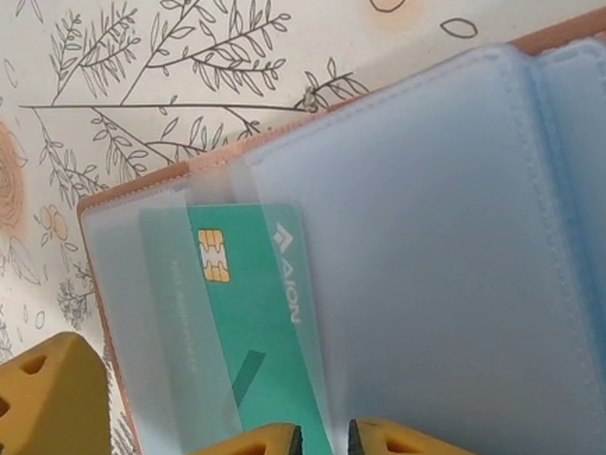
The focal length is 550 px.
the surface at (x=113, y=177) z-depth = 15.8 centimetres
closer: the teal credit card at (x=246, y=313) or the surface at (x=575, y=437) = the surface at (x=575, y=437)
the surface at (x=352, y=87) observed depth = 9.8 centimetres
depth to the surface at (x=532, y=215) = 6.9 centimetres
